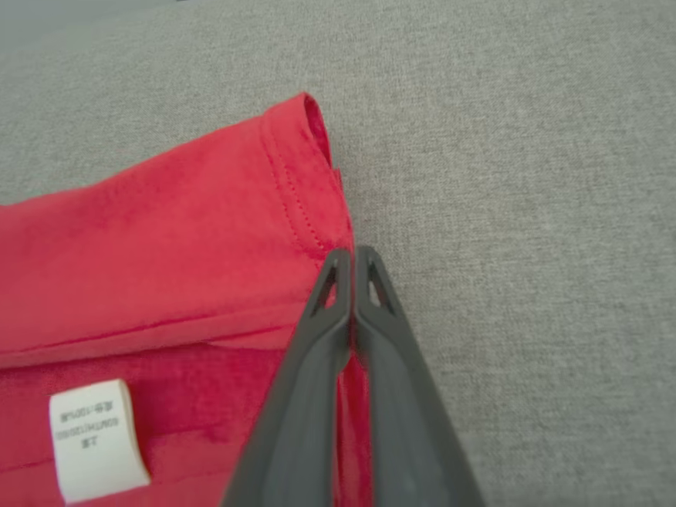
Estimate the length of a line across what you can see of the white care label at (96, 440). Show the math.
True size ≈ 2.4 cm
Endpoints: (54, 451), (134, 431)
Apparent size = √((134 − 54)² + (451 − 431)²) = 82 px
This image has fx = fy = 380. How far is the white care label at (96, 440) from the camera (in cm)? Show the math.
Distance = focal length × true size ÷ apparent size = 380 × 2.4 ÷ 82 = 11.1 cm
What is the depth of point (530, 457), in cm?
10.0
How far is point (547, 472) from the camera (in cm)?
9.8
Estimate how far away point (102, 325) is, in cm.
11.7
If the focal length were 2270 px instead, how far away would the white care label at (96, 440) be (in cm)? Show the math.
Distance = focal length × true size ÷ apparent size = 2270 × 2.4 ÷ 82 = 66.4 cm
